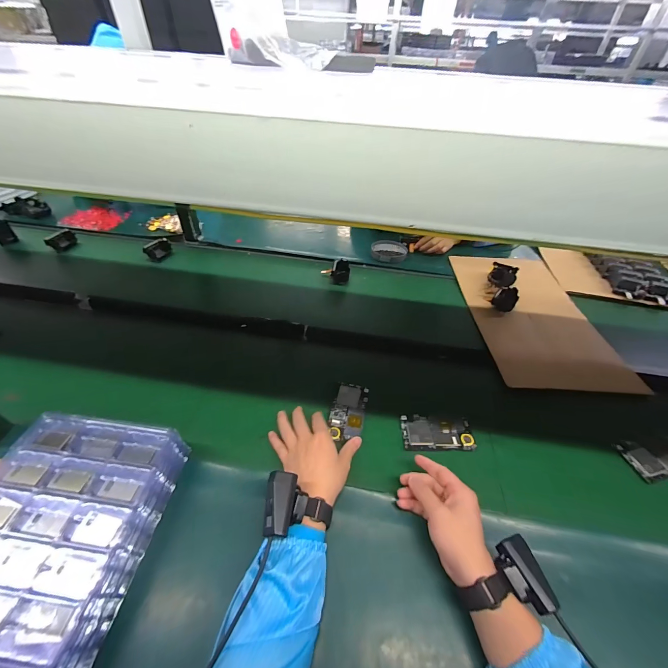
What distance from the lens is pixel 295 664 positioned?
0.296 m

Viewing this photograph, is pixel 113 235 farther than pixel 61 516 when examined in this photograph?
Yes

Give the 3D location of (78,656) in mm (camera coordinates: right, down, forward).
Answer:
(-258, 325, 307)

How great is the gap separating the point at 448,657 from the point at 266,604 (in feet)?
0.711

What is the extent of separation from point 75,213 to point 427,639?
153.5cm

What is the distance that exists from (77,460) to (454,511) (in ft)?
1.656

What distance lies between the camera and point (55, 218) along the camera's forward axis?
1087 millimetres

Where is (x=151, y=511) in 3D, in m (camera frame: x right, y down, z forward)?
(-0.243, 0.236, 0.405)

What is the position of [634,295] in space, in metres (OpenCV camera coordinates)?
(0.833, -0.108, 0.844)

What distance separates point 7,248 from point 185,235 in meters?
0.559

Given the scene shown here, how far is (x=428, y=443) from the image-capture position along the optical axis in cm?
52.1

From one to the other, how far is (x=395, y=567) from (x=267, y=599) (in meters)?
0.173

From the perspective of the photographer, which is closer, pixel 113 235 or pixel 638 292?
pixel 638 292

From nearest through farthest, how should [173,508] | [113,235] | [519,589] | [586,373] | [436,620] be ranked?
[519,589], [436,620], [173,508], [586,373], [113,235]

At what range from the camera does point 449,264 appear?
0.948 meters

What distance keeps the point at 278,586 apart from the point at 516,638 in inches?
9.90

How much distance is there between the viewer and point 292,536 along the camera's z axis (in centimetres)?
36.0

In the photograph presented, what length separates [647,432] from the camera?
553 millimetres

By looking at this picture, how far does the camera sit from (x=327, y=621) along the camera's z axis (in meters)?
0.366

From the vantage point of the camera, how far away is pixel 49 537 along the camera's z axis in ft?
1.153

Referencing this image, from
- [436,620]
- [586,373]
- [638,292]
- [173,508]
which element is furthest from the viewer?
[638,292]

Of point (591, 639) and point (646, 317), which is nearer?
point (591, 639)

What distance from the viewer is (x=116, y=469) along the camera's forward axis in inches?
16.00
